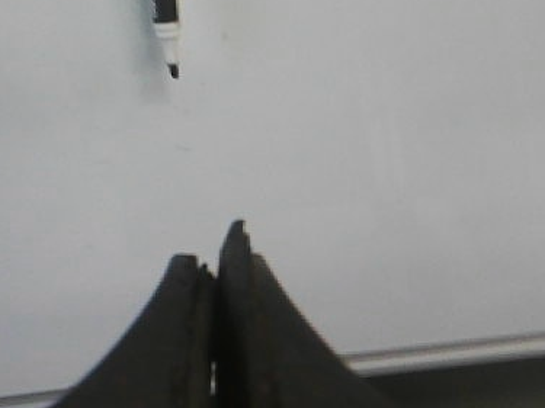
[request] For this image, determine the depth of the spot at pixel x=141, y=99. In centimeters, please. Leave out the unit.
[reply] 39.6
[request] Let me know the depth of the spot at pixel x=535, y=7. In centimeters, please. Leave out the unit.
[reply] 41.1
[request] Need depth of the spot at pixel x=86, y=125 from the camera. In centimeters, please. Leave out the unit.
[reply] 39.8
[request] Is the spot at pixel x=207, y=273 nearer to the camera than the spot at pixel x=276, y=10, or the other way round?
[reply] spot at pixel x=207, y=273
